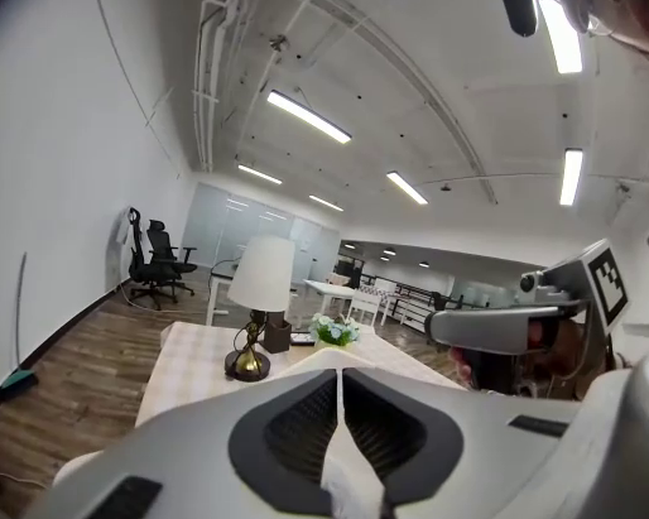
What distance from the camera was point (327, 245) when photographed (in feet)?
21.750

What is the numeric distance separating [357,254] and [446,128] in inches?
190.64

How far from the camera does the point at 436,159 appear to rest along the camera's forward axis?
3.095m

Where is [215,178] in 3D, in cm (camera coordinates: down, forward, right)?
(-235.9, 491.2, -315.3)

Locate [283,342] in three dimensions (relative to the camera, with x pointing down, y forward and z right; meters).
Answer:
(0.287, 0.612, -0.144)

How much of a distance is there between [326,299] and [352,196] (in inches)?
208.23

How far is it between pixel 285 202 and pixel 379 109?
13.454 ft

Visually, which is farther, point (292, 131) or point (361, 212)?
point (361, 212)

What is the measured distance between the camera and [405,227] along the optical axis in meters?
4.987

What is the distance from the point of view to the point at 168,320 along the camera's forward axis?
5.748ft

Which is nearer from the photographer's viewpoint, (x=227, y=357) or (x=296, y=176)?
(x=227, y=357)

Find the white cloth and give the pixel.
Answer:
(347, 494)

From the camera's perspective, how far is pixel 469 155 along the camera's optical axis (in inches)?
91.89

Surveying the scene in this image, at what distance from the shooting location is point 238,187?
5253 mm

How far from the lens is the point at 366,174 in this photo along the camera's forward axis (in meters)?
4.803

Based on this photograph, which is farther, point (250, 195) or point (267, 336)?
point (250, 195)

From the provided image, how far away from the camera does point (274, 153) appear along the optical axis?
16.210 ft

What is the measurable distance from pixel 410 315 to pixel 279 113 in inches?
223.02
